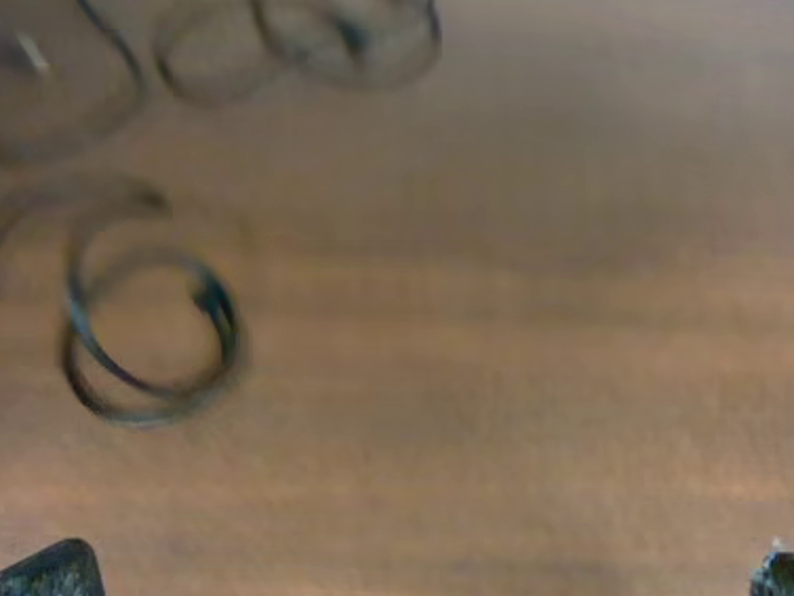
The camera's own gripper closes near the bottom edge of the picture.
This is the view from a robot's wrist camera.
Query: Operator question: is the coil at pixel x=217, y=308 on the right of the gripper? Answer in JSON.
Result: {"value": false}
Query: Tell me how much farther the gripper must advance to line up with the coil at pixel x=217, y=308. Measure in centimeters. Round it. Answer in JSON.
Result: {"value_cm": 35}
